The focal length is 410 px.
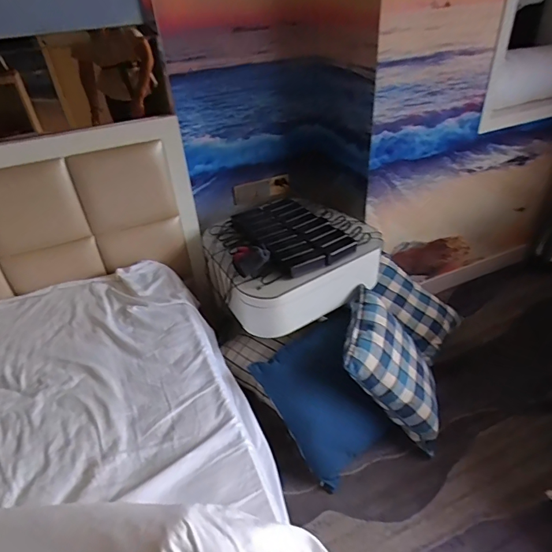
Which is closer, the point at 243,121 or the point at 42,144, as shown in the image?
the point at 42,144

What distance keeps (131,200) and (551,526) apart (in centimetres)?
163.0

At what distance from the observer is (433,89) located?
145.8 cm

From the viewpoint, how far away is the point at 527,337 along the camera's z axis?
1699 millimetres

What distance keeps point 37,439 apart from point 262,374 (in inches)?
24.39

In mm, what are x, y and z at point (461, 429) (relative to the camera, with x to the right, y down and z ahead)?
(643, 531, 1422)

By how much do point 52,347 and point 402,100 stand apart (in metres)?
1.376

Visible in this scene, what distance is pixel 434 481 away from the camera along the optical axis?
1314 mm

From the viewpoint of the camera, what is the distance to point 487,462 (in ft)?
4.377

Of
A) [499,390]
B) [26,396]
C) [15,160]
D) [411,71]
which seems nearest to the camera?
[26,396]

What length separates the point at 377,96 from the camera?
1.389m

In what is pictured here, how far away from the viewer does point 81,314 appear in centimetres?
130.1

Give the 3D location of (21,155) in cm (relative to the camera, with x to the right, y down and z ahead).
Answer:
(-76.6, -36.4, 123.7)

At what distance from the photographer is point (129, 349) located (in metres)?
1.184

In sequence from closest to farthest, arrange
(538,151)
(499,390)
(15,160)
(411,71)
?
(15,160), (411,71), (499,390), (538,151)

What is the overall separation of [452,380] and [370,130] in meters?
0.978

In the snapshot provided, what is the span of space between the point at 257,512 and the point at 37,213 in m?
1.129

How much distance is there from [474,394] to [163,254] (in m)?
1.281

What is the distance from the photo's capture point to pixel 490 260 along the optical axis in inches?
81.63

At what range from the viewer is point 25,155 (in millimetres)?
1241

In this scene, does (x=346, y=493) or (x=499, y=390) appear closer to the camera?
(x=346, y=493)

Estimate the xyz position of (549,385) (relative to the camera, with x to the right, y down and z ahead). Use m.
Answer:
(1.019, 0.408, 1.530)
